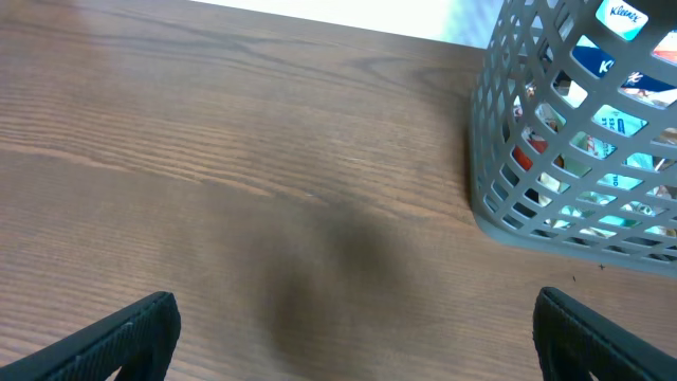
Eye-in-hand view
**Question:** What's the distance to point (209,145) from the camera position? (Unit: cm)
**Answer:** 39.8 centimetres

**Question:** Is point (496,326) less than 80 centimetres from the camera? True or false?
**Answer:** true

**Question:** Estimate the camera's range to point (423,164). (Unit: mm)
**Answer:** 408 millimetres

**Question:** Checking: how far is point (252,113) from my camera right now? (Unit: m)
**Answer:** 0.433 metres

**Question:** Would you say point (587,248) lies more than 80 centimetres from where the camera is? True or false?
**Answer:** false

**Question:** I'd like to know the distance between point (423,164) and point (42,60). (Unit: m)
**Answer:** 0.521 metres

